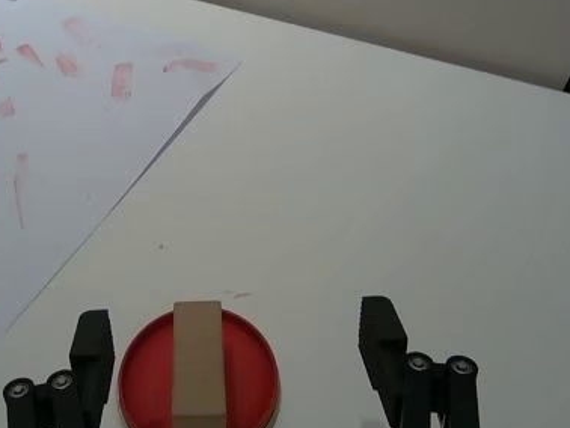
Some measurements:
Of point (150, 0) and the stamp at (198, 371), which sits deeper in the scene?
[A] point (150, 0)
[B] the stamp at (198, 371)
[A] point (150, 0)
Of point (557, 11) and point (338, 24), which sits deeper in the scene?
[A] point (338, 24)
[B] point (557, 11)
[A] point (338, 24)
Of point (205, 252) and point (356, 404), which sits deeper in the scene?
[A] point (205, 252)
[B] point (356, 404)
[A] point (205, 252)
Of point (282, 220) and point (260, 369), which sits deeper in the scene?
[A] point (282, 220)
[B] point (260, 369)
[A] point (282, 220)
